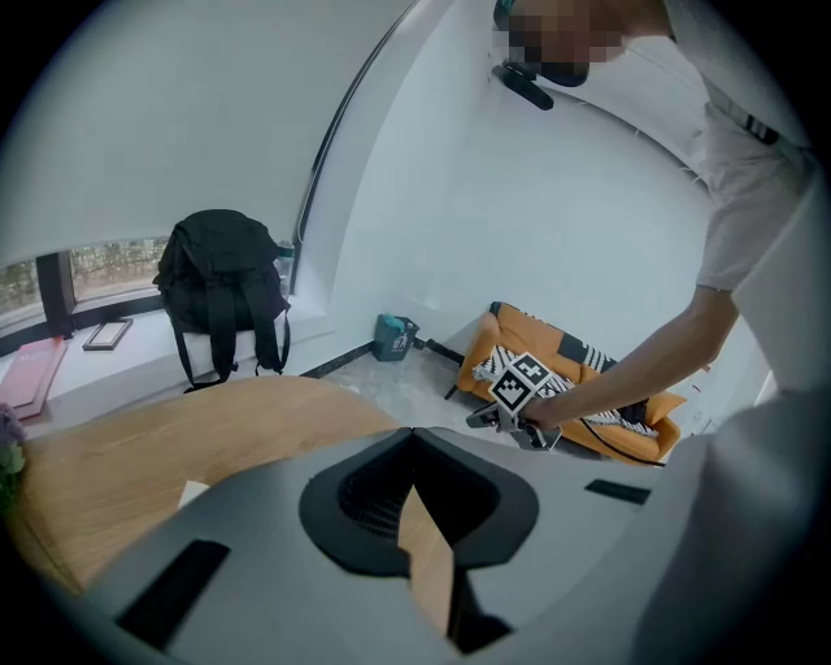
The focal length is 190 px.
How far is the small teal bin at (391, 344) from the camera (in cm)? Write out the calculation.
True size ≈ 24.9 cm
Edges: (375, 336), (411, 342)
Apparent size = √((411 - 375)² + (342 - 336)²) = 36 px
Distance from the camera = focal length · true size / apparent size = 190 · 24.9 / 36 = 131.4 cm
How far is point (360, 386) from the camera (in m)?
1.038
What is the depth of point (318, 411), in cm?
29.5
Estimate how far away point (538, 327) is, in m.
1.246
